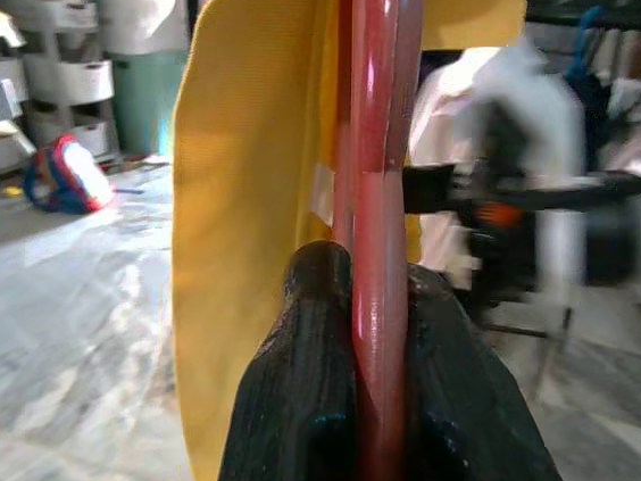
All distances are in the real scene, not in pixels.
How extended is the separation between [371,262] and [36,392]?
1190 millimetres

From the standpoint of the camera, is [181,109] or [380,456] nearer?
[380,456]

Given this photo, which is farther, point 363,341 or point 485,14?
point 485,14

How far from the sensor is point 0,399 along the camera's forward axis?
99.7cm

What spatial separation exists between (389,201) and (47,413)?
1.14m

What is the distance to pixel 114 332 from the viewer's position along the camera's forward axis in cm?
120.7

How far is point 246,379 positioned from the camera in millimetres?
62

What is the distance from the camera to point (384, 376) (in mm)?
62

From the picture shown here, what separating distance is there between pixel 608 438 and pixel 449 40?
3.977ft

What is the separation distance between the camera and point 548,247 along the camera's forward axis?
22.0cm

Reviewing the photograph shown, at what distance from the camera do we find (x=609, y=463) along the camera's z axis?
0.98 meters

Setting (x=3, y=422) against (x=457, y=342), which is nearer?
(x=457, y=342)

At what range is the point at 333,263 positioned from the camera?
83 millimetres

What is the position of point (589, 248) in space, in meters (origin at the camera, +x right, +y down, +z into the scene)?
(0.128, 0.004, 0.215)

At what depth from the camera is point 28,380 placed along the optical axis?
1.05 m

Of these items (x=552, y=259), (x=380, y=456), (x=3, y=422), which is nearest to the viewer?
(x=380, y=456)

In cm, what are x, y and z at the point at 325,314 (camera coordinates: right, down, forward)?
(0.1, 1.1, 6.9)

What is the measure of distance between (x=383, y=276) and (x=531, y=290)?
0.20m

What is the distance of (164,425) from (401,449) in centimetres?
104.1

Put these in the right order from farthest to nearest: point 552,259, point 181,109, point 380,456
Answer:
point 552,259 → point 181,109 → point 380,456

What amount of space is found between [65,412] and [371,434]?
1.13 m

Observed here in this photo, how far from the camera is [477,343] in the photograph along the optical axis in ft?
0.21

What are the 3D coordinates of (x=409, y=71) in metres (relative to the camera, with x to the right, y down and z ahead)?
(0.015, -0.029, 0.078)
